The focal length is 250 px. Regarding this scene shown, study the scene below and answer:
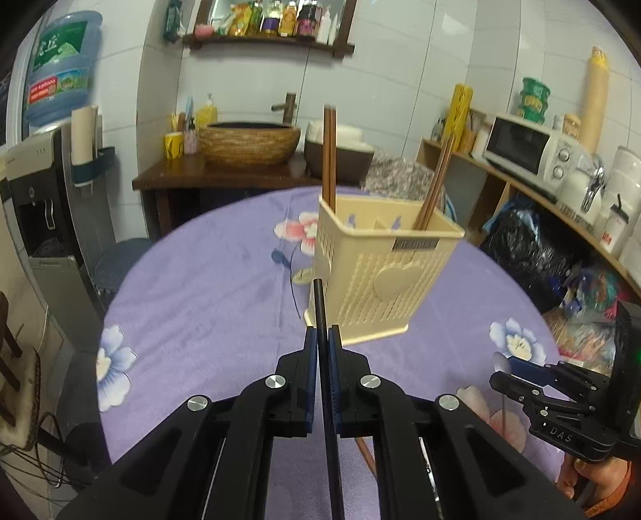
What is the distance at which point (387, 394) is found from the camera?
63 millimetres

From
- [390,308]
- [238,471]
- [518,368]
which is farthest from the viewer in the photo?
[390,308]

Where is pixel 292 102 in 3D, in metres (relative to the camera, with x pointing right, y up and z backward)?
(-0.123, 0.686, -0.933)

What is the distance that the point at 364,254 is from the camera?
0.662 feet

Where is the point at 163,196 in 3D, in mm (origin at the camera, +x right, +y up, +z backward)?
(-535, 220, -719)

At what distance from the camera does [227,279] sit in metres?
0.34

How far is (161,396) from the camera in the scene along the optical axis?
18.3 centimetres

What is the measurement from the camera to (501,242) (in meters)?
0.70

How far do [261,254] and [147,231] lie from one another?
729 millimetres

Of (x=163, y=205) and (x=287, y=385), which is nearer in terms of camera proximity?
(x=287, y=385)

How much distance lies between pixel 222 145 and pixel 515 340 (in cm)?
90.3

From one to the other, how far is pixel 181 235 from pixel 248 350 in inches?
10.66

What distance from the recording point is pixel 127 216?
2.482 ft

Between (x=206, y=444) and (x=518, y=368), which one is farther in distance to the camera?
(x=518, y=368)

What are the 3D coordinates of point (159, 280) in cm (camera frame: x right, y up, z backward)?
(-23.0, -2.7, -30.8)

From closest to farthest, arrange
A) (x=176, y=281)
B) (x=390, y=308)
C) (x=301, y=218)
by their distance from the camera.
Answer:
(x=390, y=308) < (x=176, y=281) < (x=301, y=218)

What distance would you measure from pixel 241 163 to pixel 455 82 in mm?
1257

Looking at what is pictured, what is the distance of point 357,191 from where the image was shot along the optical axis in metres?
0.66

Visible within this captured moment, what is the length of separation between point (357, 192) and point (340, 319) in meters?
0.48

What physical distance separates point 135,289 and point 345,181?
27.34 inches

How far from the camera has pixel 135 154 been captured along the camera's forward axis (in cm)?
64.0

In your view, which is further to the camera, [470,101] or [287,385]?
[470,101]

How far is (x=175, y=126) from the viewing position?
887 millimetres
